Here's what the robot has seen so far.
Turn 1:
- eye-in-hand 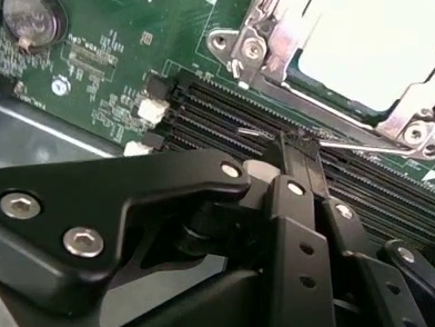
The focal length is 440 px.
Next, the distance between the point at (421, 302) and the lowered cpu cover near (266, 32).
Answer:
approx. 10.2cm
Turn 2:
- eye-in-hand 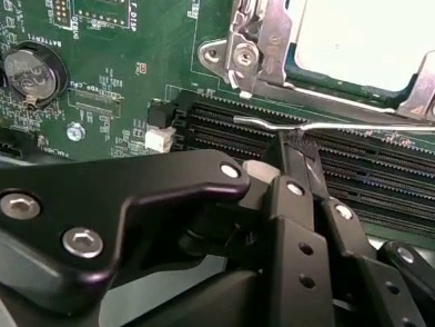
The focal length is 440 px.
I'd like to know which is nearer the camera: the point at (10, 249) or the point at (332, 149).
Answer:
the point at (10, 249)
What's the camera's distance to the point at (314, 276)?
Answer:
approx. 8.4cm
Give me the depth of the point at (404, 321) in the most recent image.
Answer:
approx. 8.0cm
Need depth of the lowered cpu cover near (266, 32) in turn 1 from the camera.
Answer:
approx. 15.5cm
